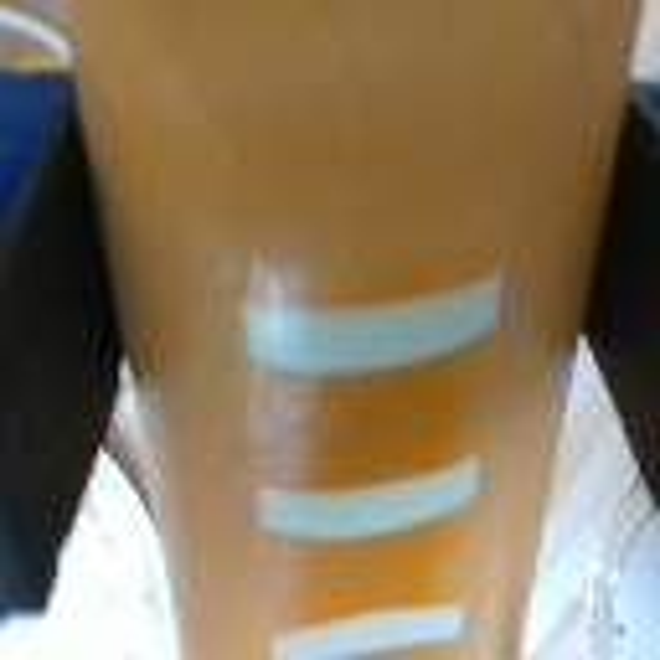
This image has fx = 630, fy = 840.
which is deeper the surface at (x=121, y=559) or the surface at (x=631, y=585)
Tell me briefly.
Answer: The surface at (x=631, y=585), by depth.
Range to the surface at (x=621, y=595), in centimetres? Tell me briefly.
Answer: Roughly 45.4 cm.
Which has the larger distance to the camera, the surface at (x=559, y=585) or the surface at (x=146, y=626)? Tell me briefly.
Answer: I'd go with the surface at (x=559, y=585).
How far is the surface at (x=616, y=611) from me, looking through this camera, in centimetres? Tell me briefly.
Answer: 45.5 cm from the camera.
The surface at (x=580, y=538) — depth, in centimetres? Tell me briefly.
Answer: Approximately 46.6 cm.
